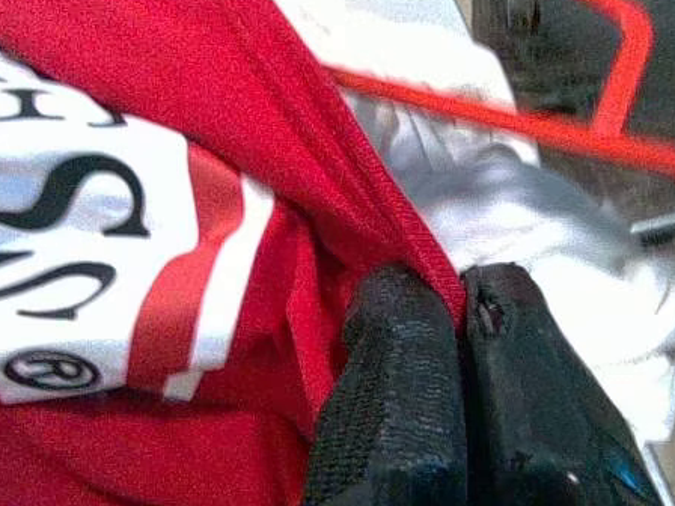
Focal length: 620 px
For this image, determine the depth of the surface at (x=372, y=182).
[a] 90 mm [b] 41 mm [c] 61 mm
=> [a] 90 mm
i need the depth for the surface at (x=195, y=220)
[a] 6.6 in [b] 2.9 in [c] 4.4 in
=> [c] 4.4 in
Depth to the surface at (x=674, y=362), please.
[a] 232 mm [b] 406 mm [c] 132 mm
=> [a] 232 mm
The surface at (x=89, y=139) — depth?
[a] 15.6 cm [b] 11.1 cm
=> [b] 11.1 cm
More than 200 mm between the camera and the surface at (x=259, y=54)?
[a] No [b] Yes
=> [a] No
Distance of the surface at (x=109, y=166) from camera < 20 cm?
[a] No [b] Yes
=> [b] Yes
